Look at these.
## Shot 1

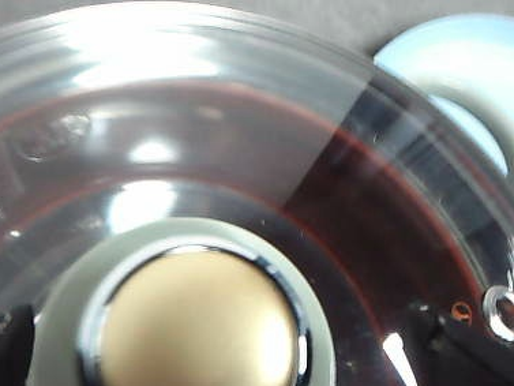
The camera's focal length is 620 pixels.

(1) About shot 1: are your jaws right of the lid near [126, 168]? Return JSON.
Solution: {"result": true}
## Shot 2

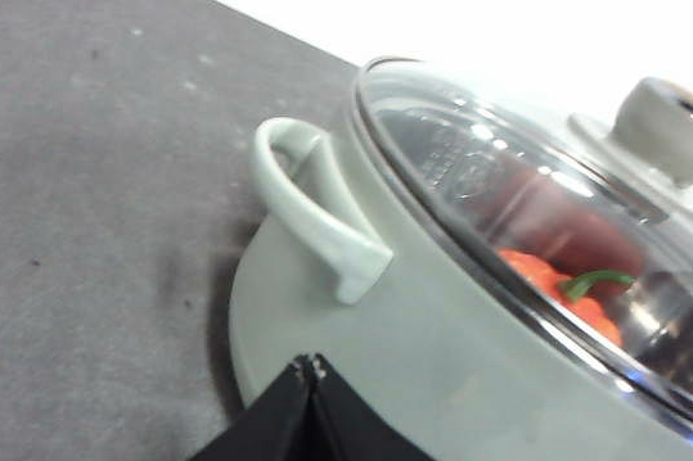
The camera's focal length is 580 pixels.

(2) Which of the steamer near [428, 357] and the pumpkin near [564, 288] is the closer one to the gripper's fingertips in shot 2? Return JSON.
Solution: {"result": "steamer"}
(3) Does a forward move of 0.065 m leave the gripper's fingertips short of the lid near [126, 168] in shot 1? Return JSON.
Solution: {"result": true}
